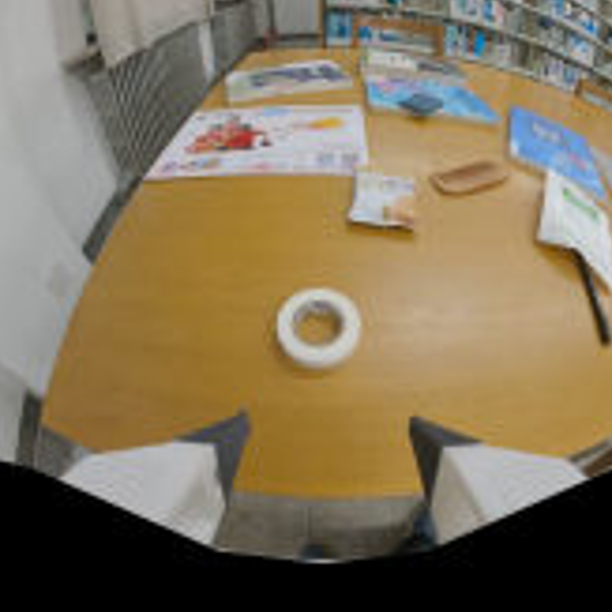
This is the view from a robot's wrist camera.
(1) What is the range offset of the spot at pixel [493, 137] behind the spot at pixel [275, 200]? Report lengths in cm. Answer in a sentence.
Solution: It's 8.5 cm deeper.
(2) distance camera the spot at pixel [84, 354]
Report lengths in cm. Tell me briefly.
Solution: 26.3 cm.
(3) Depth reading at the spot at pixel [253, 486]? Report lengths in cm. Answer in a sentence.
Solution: The camera is 20.5 cm from the spot at pixel [253, 486].
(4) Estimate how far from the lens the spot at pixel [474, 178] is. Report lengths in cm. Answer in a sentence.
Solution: The depth is 37.0 cm.
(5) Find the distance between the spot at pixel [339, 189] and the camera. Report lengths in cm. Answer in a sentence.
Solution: The camera is 36.7 cm from the spot at pixel [339, 189].
